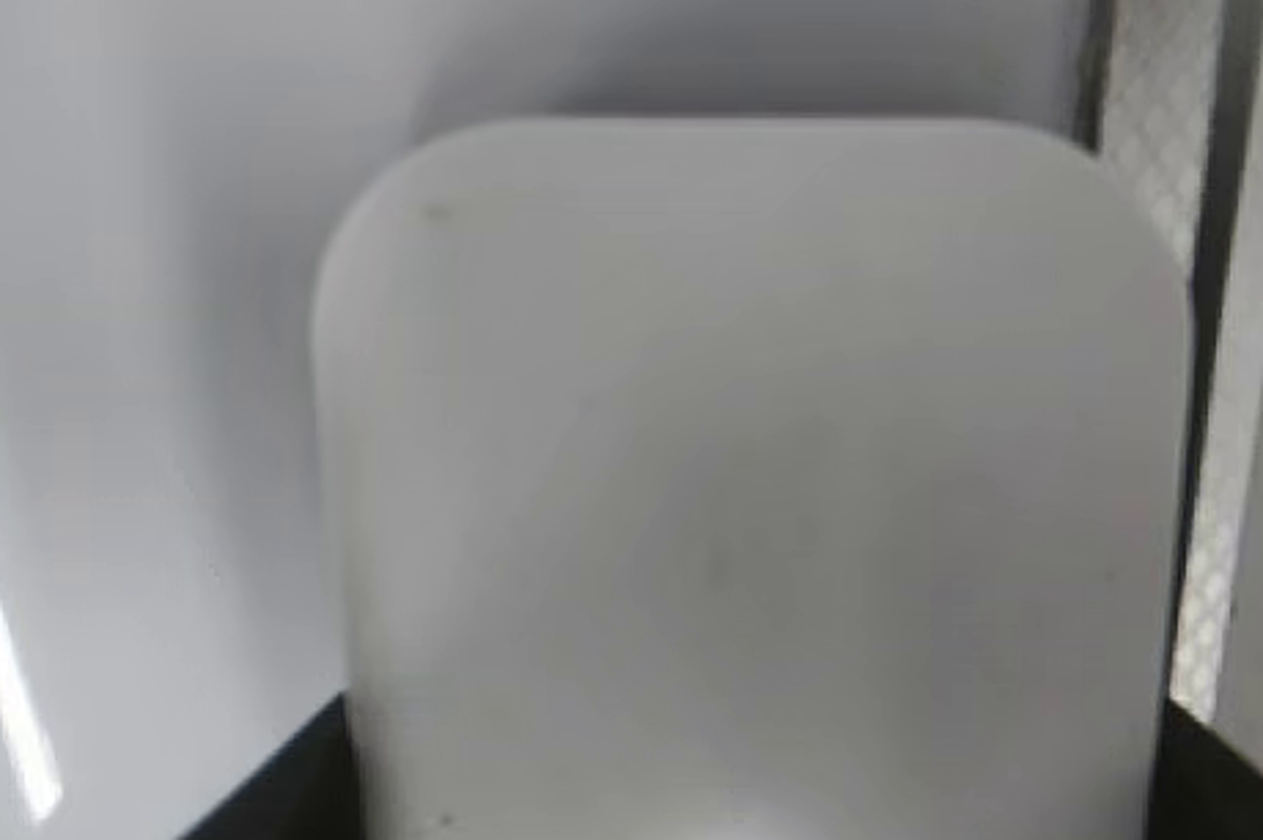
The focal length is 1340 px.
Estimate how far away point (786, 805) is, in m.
0.10
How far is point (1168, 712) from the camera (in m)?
0.11
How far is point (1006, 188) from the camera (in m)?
0.09
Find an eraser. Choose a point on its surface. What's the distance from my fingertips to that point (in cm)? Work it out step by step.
Where the fingertips would meet: at (748, 773), depth ≈ 12.1 cm
Eraser: at (756, 627), depth ≈ 10.0 cm
Ahead = object depth - fingertip depth = 10.0 - 12.1 = -2.1 cm
Right of the fingertips ≈ 0.1 cm
Down from the fingertips ≈ -1.5 cm
Straight-line distance = √(ahead² + right² + down²) = √((-2.1)² + 0.1² + (-1.5)²) = 2.6 cm
